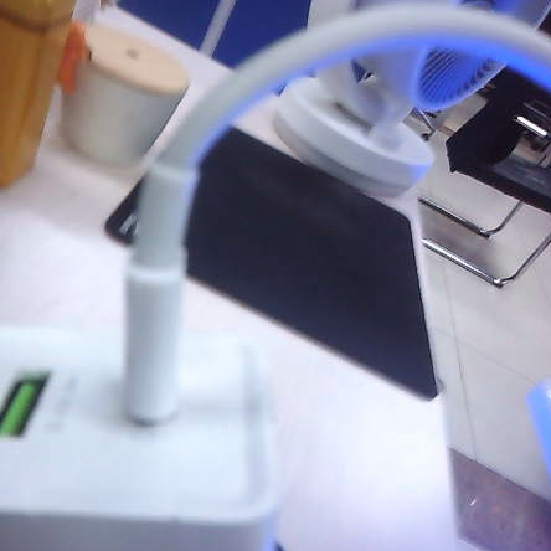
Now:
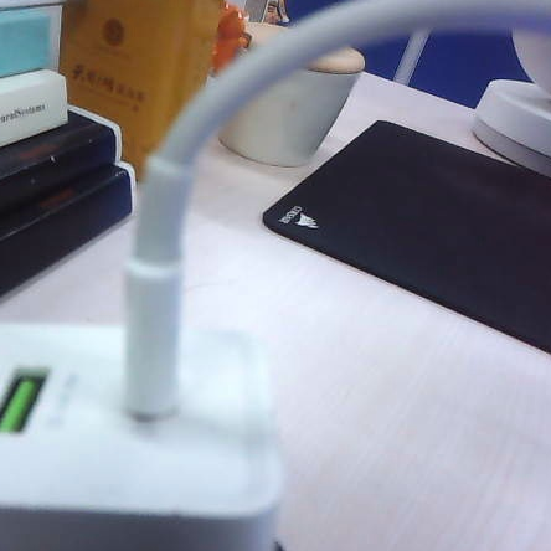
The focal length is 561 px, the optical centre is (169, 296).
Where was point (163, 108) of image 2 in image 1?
[13, 127]
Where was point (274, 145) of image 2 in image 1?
[112, 148]
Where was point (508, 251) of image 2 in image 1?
[290, 250]
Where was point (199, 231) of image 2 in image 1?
[51, 242]
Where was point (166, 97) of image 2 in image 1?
[16, 117]
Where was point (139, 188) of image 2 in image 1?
out of view
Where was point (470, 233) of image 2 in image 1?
[265, 234]
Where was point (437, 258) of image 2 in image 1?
[239, 261]
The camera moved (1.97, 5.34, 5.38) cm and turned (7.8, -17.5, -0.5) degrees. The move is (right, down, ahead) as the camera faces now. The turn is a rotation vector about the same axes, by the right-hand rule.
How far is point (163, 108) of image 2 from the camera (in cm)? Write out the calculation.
In image 1: (13, 127)
Lens distortion: small
With the camera's turn undone = (13, 127) rotated by (-7.8, 17.5, 0.5) degrees = (191, 212)
Parallax in y = 212 - 108 = 104 px
Pixels from centre = 212 - 296 = -84 px
Depth = (focal length · move down - pixels from centre · move ahead) / parallax = (561 · 5.34 - (-84) · 5.38) / 104 = (2995.74 - (-451.92)) / 104 = 3447.66 / 104 = 33.2 cm
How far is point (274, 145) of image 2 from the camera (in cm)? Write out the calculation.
In image 1: (112, 148)
Lens distortion: small
With the camera's turn undone = (112, 148) rotated by (-7.8, 17.5, 0.5) degrees = (286, 226)
Parallax in y = 226 - 145 = 81 px
Pixels from centre = 226 - 296 = -70 px
Depth = (focal length · move down - pixels from centre · move ahead) / parallax = (561 · 5.34 - (-70) · 5.38) / 81 = (2995.74 - (-376.6)) / 81 = 3372.34 / 81 = 41.6 cm
